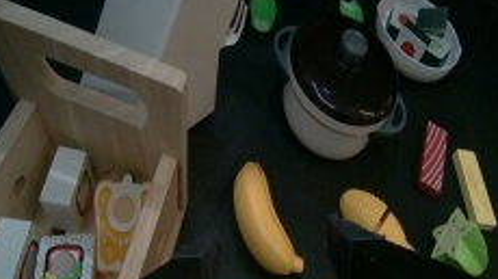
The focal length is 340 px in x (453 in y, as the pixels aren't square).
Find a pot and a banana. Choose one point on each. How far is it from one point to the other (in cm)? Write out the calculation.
Pot: pixel (341, 89), depth ≈ 28.4 cm
Banana: pixel (258, 226), depth ≈ 25.9 cm
Difference across the image ≈ 10.8 cm
Depth difference = 28.4 - 25.9 = 2.5 cm
Straight-line distance = √(difference across the image² + depth difference²) = √(10.8² + 2.5²) = 11.1 cm
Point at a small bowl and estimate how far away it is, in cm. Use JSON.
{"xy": [410, 68], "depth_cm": 37.5}
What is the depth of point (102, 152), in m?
0.23
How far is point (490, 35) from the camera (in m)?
0.46
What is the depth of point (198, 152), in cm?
29.7
